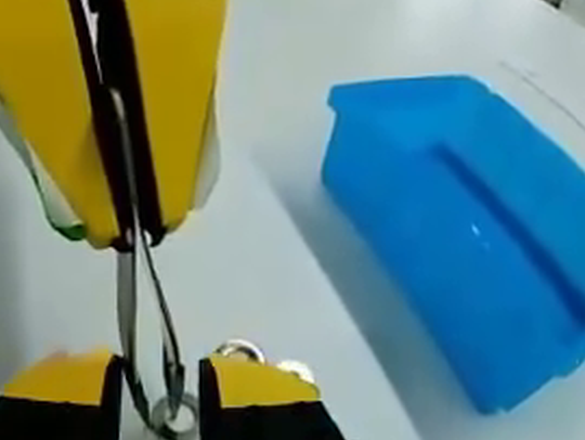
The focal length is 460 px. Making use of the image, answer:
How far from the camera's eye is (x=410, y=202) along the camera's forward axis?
0.190 meters

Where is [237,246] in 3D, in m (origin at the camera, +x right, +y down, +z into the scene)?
(-0.024, 0.012, 0.204)

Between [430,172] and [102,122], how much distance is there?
237 mm

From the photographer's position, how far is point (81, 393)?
0.270 ft

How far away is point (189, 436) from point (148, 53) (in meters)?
0.123

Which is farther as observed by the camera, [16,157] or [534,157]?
[534,157]

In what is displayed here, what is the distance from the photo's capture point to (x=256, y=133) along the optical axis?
0.882 ft

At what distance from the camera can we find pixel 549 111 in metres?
0.402

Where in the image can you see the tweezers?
(135,239)

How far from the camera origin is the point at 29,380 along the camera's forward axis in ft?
0.270

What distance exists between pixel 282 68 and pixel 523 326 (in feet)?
0.860

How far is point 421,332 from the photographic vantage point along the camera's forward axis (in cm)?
19.2

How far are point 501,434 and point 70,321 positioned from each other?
7.08 inches

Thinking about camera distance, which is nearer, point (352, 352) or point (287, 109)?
point (352, 352)

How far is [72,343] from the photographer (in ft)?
0.492

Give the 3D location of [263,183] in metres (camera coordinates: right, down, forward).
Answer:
(-0.015, -0.019, 0.238)

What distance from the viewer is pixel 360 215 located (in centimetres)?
22.3
